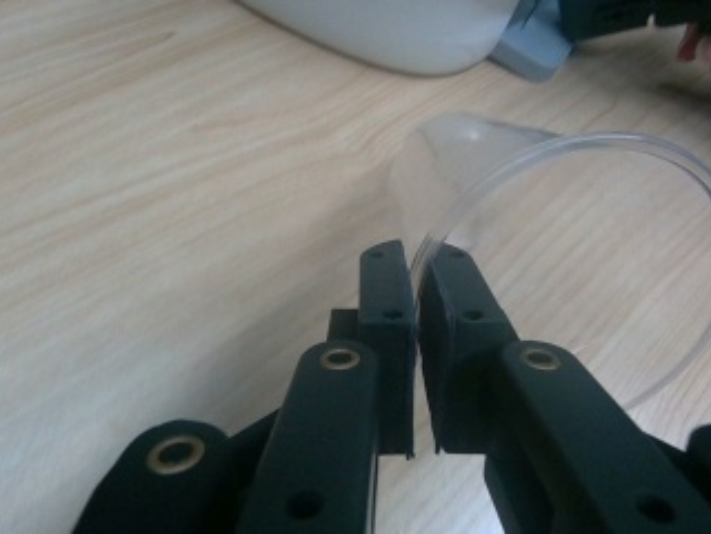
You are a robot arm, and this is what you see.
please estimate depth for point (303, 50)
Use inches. 9 in
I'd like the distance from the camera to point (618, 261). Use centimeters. 19 cm
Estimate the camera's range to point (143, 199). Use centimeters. 18 cm
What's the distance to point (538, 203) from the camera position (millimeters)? 200 mm
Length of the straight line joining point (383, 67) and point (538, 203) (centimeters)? 10 cm
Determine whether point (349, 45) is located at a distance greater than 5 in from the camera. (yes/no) yes
